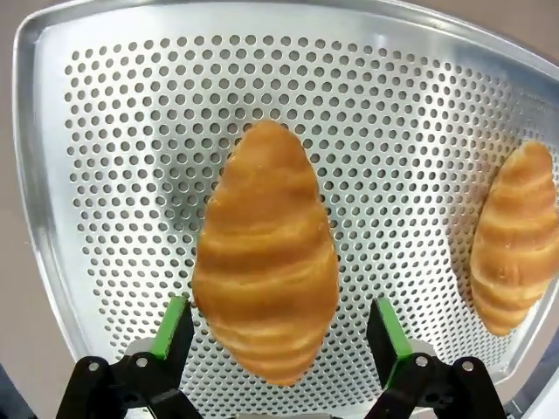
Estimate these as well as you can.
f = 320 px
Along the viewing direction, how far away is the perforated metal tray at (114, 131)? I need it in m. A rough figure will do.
0.14
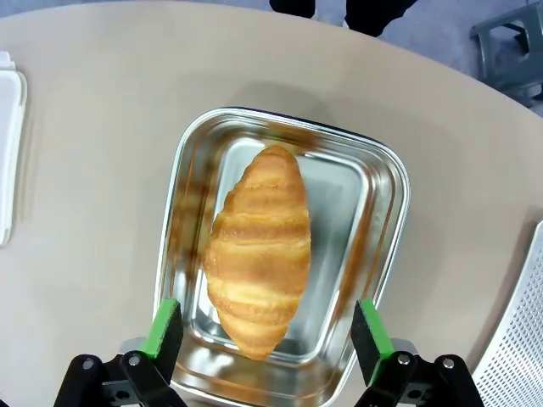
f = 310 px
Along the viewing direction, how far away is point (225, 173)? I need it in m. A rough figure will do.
0.21
